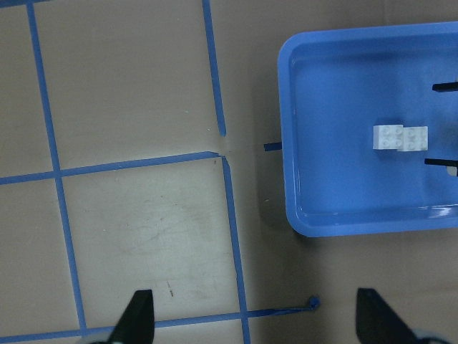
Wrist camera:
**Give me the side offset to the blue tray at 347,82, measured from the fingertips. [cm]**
My estimate is 14.7 cm right.

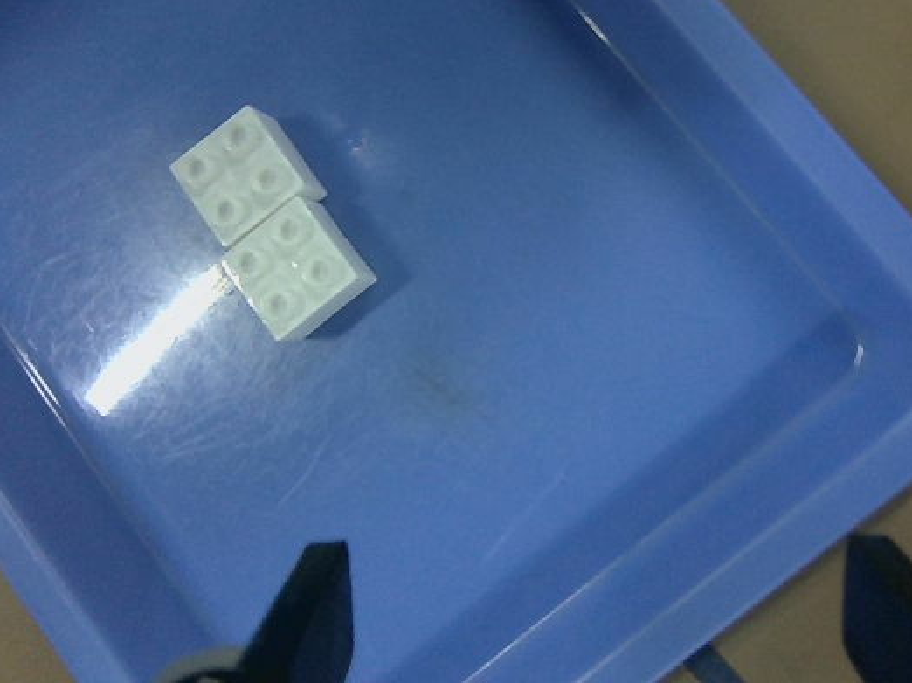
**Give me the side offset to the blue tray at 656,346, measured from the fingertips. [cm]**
My estimate is 2.5 cm right.

